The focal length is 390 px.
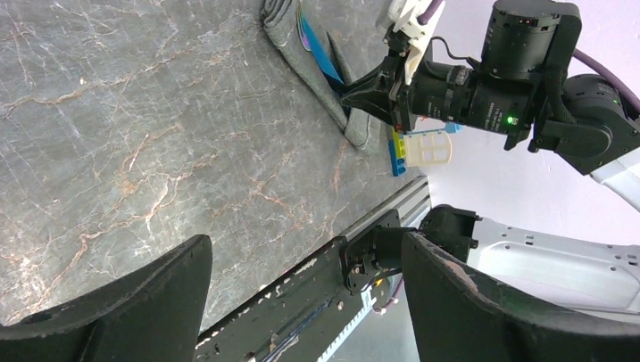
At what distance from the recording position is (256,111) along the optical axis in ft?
1.306

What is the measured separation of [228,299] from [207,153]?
5.26 inches

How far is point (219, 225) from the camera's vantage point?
34.5 centimetres

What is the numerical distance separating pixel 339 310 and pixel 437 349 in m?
0.416

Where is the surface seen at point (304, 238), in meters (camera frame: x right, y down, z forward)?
(-0.018, 0.068, 0.454)

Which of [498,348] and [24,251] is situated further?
[24,251]

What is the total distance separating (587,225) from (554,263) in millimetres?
342

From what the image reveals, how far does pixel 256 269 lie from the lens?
38.1cm

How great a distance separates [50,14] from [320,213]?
332 millimetres

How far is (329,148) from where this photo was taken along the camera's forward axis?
51.6 centimetres

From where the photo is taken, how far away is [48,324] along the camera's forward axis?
2.45 inches

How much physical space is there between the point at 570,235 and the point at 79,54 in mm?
816

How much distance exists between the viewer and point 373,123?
636 mm

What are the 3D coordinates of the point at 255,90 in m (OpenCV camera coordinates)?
(-0.067, -0.094, 0.401)

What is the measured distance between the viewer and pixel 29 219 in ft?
0.728

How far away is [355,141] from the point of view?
553mm

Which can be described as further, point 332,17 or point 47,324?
point 332,17

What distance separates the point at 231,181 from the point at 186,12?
0.498 feet

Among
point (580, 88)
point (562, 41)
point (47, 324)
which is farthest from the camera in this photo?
point (580, 88)

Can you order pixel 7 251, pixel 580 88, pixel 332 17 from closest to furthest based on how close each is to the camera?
pixel 7 251 < pixel 580 88 < pixel 332 17

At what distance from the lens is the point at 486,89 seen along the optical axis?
14.56 inches

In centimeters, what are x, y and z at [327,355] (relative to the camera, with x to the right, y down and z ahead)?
(0.8, 21.5, 46.9)

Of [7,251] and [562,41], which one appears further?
[562,41]
